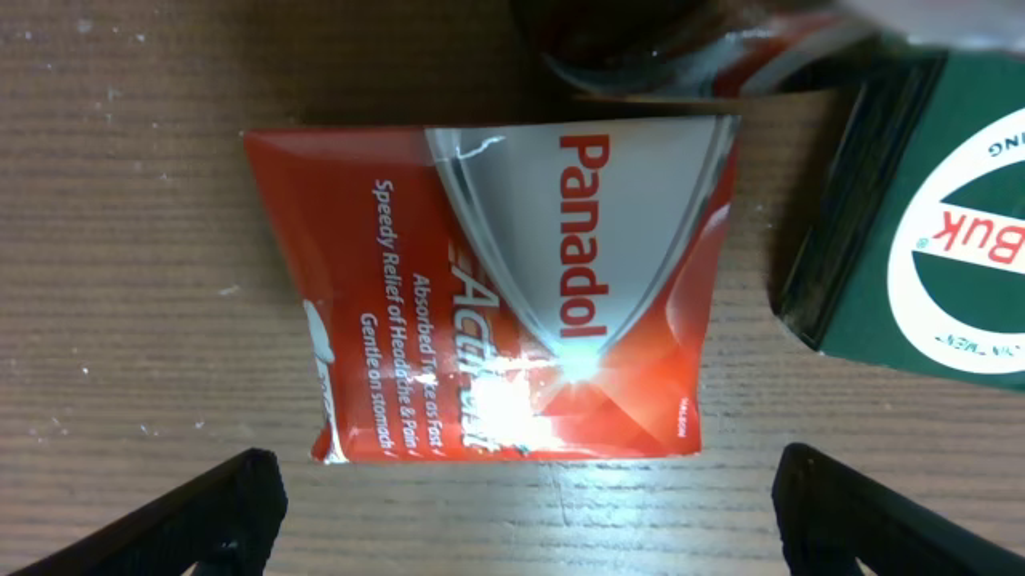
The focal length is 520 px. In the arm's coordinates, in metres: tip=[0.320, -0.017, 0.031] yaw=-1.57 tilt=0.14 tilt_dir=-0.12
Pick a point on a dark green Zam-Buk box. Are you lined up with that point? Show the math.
Dark green Zam-Buk box: pixel (902, 298)
Going straight down, the gripper lands at: (510, 433)
Gap right in the image ≈ 0.080 m
Gap up in the image ≈ 0.028 m
Image right, in the arm's axes = (cos(yaw), sin(yaw)) = (cos(-1.57), sin(-1.57)) = (0.001, -1.000)
Image up, in the arm's axes = (-sin(yaw), cos(yaw)) = (1.000, 0.001)
Move = gap right · image right + gap up · image up = 0.080 · (0.001, -1.000) + 0.028 · (1.000, 0.001) = (0.028, -0.080) m
Goal = tip + move = (0.320, -0.017) + (0.028, -0.080) = (0.348, -0.097) m
Distance to move = √(0.028² + (-0.080)²) = 0.085 m
Lined up (within 0.02 m)? 0.085 ≥ 0.02, so no
